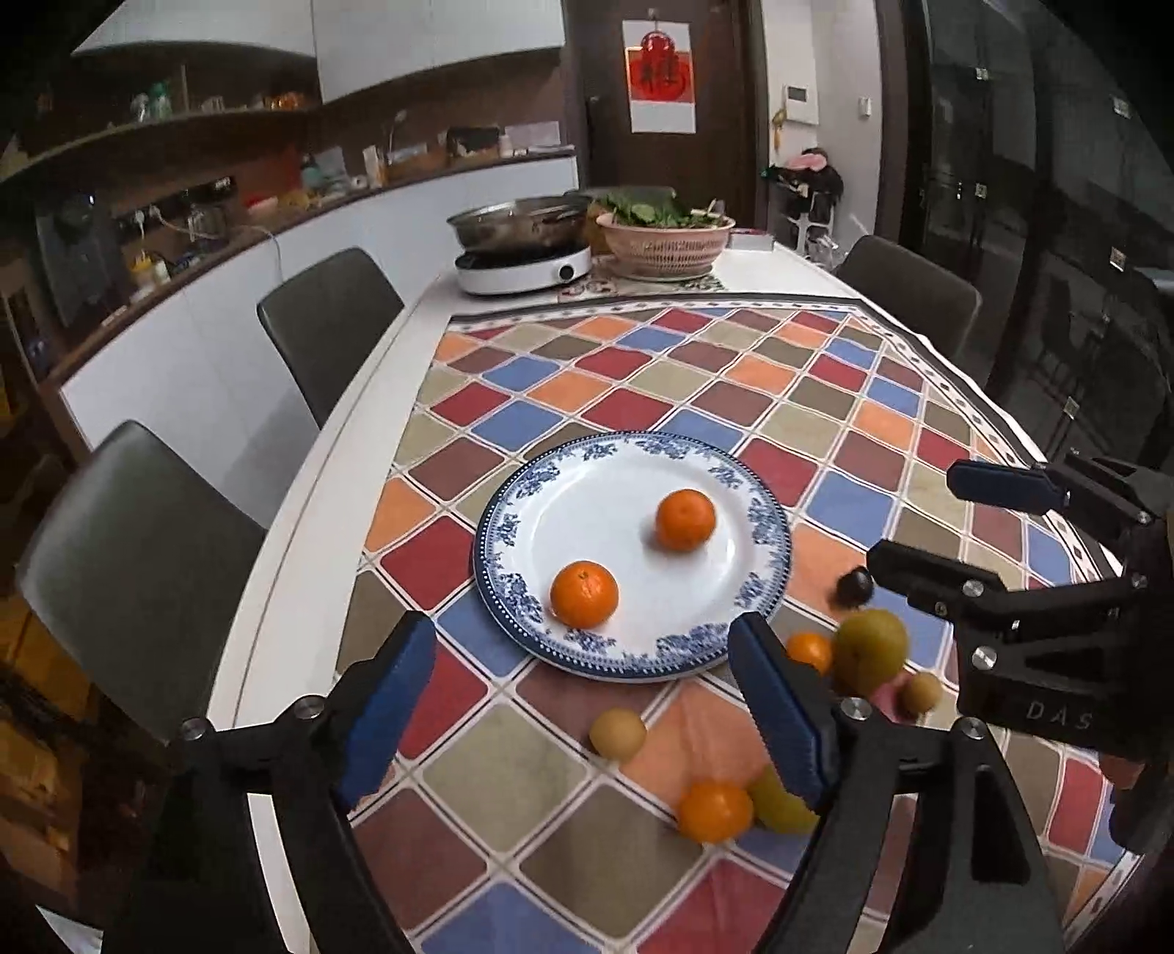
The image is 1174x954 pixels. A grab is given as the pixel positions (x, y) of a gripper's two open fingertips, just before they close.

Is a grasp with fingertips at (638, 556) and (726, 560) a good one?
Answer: No

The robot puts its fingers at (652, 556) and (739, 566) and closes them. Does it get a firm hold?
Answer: No

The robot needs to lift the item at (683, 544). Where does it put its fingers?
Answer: [[641, 533], [725, 539]]

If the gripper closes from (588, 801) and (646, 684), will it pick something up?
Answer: No

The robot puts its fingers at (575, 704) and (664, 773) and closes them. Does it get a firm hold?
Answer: Yes

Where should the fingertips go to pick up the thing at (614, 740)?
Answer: [[572, 741], [666, 736]]

